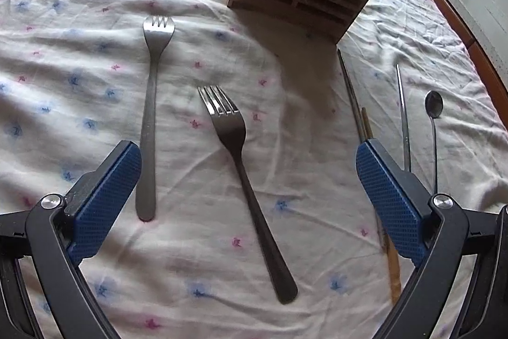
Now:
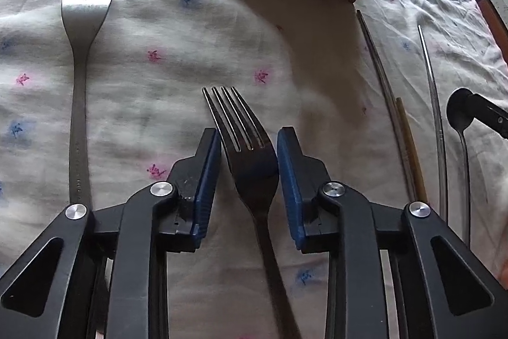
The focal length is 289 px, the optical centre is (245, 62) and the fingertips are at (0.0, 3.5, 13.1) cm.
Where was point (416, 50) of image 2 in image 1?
[386, 79]
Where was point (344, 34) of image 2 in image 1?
[323, 63]
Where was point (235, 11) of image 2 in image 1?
[248, 44]
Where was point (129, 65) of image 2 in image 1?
[182, 67]
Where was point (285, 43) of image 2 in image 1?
[279, 64]
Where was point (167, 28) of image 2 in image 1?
[206, 50]
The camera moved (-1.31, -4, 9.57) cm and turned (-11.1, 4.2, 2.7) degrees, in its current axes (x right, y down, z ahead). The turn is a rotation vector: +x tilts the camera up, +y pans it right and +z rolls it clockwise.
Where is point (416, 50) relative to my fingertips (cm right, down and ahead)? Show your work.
Same point in image 1: (386, 79)
Lens distortion: too large to triangulate
Depth: about 23.8 cm
Right of the camera: about 16.1 cm
Down from the camera: about -1.2 cm
From the fingertips = (right, down, depth) - fingertips = (16.1, -1.2, 23.8) - (0.0, 3.5, 13.1) = (16.1, -4.7, 10.7) cm
Between the fingers? no
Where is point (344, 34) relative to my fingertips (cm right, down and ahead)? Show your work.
Same point in image 1: (323, 63)
Lens distortion: small
Corrected for the turn = (323, 63) rotated by (11.1, -4.2, -2.7) degrees = (301, 4)
Parallax in x = 301 - 344 = -43 px
Pixels from centre = 301 - 245 = 56 px
Depth = (focal length * move right - pixels from centre * move ahead) / parallax = (289 * (-1.31) - 56 * 9.57) / (-43) = (-378.59 - 535.92) / (-43) = -914.51 / (-43) = 21.3 cm
Right of the camera: about 7.6 cm
Down from the camera: about -2.1 cm
From the fingertips = (right, down, depth) - fingertips = (7.6, -2.1, 21.3) - (0.0, 3.5, 13.1) = (7.6, -5.6, 8.2) cm
Between the fingers? no
